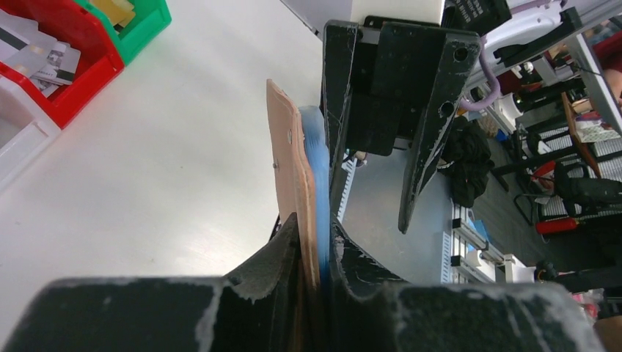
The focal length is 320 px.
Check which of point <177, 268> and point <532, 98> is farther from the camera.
Point <532, 98>
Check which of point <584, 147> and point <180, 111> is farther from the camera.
Point <584, 147>
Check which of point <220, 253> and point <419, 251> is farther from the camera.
Point <419, 251>
